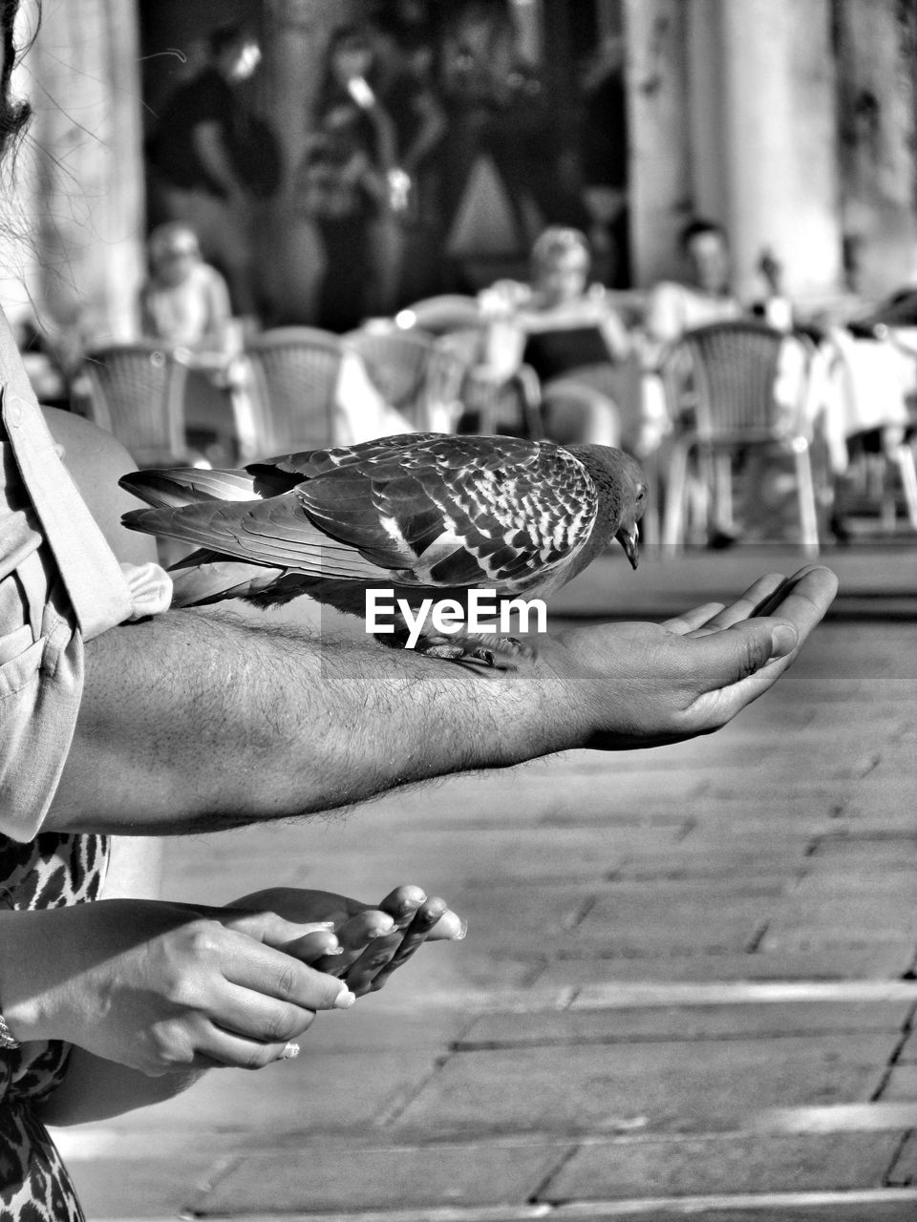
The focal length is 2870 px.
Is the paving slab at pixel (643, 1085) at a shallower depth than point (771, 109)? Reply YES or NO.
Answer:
NO
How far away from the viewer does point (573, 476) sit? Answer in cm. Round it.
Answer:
169 centimeters
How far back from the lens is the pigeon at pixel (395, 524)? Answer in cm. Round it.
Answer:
167 centimeters
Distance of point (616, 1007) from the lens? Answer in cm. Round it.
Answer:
490 centimeters
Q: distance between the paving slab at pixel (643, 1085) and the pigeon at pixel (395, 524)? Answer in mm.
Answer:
2862 millimeters
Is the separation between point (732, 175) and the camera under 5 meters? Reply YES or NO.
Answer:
YES
